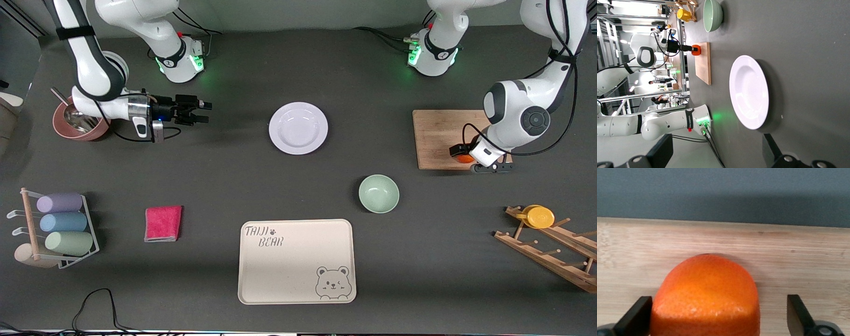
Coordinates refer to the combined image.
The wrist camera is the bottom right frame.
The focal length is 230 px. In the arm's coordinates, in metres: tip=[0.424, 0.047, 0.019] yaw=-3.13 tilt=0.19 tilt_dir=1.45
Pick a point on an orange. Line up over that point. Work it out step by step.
Orange: pixel (705, 307)
Going straight down, the gripper lands at: (721, 310)
Gap right in the image: about -0.004 m
Gap up in the image: about 0.029 m
Image right, in the arm's axes = (cos(yaw), sin(yaw)) = (cos(-3.13), sin(-3.13)) = (-1.000, -0.012)
Image up, in the arm's axes = (-sin(yaw), cos(yaw)) = (0.012, -1.000)
Move = gap right * image right + gap up * image up = -0.004 * (-1.000, -0.012) + 0.029 * (0.012, -1.000) = (0.004, -0.029) m
New position = tip + move = (0.424, 0.047) + (0.004, -0.029) = (0.428, 0.018) m
Length of the move = sqrt(0.004^2 + (-0.029)^2) = 0.029 m
Lined up to begin with (within 0.02 m)? 0.029 >= 0.02, so no
